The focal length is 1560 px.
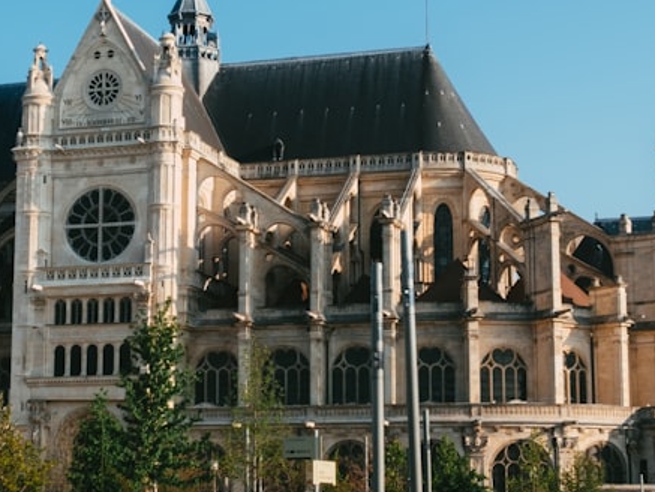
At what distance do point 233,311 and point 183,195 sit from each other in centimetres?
591

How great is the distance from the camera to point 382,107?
8005 centimetres

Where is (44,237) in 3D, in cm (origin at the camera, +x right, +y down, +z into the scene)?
(-1319, -38, 7205)

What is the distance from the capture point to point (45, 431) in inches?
2734

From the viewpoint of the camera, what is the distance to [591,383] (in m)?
69.1

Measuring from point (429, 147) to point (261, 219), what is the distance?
976cm

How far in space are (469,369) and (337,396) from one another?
6040mm

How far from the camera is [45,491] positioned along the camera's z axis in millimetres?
55301

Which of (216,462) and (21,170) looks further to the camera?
(21,170)

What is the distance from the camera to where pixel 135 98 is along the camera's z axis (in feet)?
237

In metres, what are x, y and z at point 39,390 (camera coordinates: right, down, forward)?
(-12.98, 6.55, 69.83)

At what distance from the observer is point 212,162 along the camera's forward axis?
75.4m

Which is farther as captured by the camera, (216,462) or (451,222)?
(451,222)

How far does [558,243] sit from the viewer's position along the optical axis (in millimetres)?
67636

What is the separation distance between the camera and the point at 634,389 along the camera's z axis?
7093 cm

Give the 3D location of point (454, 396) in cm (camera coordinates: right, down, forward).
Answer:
(540, 642, 6744)

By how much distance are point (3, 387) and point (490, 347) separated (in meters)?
23.6

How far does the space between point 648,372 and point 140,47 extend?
2874cm

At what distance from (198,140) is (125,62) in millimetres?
5091

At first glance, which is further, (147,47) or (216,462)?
(147,47)

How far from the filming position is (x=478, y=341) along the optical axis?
6713 centimetres
